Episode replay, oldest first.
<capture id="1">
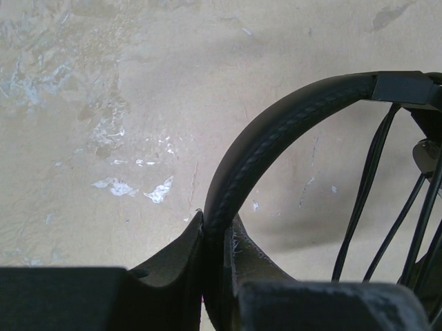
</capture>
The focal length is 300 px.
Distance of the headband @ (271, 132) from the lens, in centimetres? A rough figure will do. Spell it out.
Eleven centimetres.
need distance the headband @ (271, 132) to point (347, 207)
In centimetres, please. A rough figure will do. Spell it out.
Nineteen centimetres.
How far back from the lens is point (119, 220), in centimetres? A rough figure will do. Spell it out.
Twenty-eight centimetres.
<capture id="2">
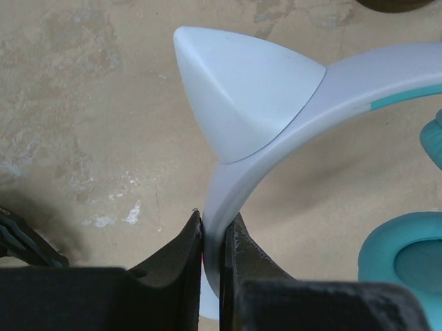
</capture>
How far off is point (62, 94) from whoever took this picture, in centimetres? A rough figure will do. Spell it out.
Thirty-four centimetres.
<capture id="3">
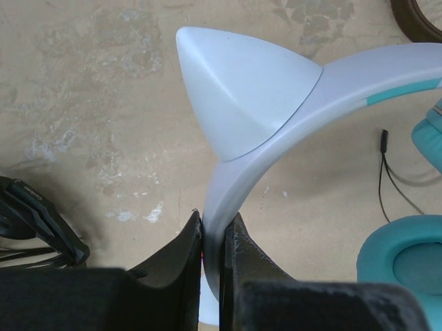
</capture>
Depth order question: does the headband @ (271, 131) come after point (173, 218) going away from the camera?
No.
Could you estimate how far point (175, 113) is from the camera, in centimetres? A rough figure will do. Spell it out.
Thirty-four centimetres.
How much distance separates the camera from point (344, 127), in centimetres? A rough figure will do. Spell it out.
Thirty-three centimetres.
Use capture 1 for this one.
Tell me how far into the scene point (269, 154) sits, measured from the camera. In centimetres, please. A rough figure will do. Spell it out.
Eleven centimetres.
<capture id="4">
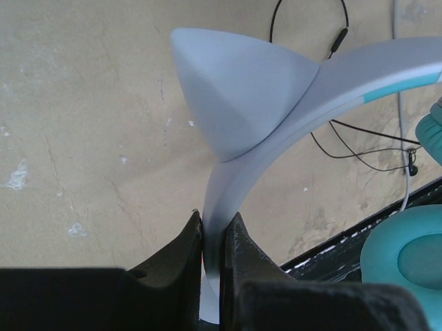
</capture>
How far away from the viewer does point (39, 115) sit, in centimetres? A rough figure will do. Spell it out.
Twenty-five centimetres.
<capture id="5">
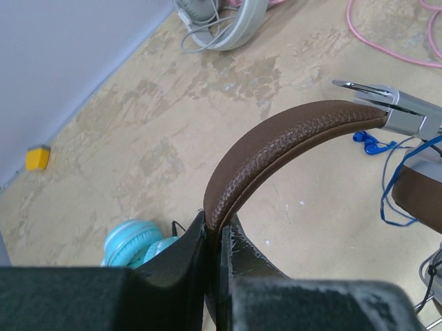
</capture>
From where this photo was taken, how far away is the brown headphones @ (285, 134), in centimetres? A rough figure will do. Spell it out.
Eleven centimetres.
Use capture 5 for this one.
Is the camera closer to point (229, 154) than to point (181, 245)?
No.
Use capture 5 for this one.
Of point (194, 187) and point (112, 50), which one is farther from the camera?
Point (112, 50).
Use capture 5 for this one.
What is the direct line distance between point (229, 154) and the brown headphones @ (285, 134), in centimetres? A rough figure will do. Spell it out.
Three centimetres.
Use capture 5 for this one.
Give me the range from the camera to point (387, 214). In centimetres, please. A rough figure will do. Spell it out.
Thirty-five centimetres.
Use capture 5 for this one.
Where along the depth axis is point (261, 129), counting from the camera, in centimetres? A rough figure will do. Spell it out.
Twelve centimetres.
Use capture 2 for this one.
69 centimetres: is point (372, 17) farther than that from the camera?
No.
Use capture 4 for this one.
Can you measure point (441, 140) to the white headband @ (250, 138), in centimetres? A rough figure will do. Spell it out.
Eight centimetres.
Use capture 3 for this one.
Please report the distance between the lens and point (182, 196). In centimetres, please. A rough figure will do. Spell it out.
Thirty-five centimetres.
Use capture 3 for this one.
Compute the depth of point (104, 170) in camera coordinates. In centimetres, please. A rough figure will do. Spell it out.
Thirty-six centimetres.
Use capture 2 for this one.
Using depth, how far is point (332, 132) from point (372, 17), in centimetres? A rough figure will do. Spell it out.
Thirteen centimetres.
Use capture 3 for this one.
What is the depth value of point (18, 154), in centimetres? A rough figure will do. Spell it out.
Thirty-six centimetres.
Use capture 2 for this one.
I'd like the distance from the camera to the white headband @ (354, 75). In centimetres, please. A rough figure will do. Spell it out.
Nine centimetres.
